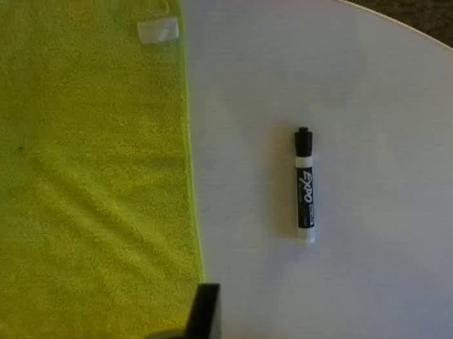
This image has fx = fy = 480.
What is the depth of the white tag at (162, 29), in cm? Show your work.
Real size ≈ 3.9 cm
Edges: (137, 34), (179, 27)
Size in the image = sqrt((179 - 137)^2 + (34 - 27)^2) = 43 px
Depth = focal length * real size / size in the image = 480 * 3.9 / 43 = 43.5 cm
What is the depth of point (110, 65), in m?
0.442
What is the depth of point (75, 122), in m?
0.456
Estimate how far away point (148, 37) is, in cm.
43.8
